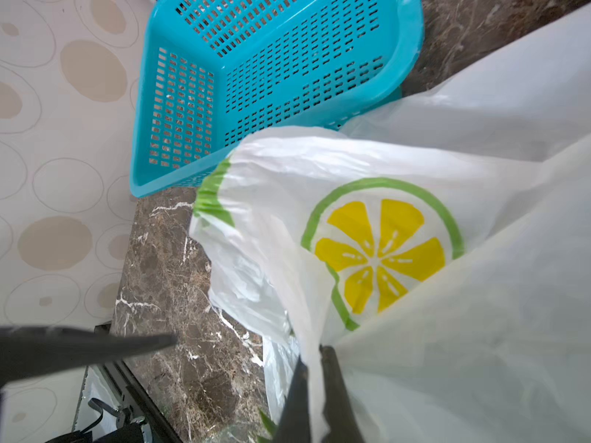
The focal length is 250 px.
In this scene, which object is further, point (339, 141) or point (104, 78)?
point (104, 78)

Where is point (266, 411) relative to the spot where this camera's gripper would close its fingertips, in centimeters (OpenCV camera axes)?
(-4.1, 15.3, 19.4)

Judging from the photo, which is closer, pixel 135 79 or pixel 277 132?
pixel 277 132

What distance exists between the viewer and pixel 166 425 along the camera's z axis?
0.406 meters

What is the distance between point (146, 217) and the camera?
54.1 centimetres

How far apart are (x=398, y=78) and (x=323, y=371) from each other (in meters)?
0.137

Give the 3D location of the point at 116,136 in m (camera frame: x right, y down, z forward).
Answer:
(-0.394, -0.177, 0.588)

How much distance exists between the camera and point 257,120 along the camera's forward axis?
0.358m

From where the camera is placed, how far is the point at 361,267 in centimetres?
13.3

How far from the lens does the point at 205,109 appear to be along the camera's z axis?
1.326ft

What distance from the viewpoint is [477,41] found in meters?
0.199

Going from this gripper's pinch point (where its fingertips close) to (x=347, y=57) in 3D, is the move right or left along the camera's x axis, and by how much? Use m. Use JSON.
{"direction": "right", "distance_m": 0.051}

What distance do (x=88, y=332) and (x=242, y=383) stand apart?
23.4 cm

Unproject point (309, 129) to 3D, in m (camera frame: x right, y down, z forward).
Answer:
(0.006, -0.036, 0.103)

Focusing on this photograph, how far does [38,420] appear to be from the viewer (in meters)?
0.578

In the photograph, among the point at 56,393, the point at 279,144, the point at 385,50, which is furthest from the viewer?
the point at 56,393

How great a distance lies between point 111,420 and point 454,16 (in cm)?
72.6

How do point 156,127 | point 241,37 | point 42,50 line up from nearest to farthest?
point 156,127, point 241,37, point 42,50

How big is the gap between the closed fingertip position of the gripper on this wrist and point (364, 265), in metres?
0.055

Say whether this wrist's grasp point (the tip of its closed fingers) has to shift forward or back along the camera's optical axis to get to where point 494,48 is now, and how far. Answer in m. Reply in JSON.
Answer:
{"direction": "forward", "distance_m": 0.095}

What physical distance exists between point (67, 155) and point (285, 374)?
23.27 inches

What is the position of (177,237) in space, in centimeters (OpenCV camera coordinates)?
(-20.5, 2.6, 45.5)

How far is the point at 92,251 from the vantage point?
23.31 inches

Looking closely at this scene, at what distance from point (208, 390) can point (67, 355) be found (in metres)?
0.291

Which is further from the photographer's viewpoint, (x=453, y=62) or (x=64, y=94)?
(x=64, y=94)

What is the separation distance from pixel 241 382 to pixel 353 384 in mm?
241

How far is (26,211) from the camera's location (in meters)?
0.508
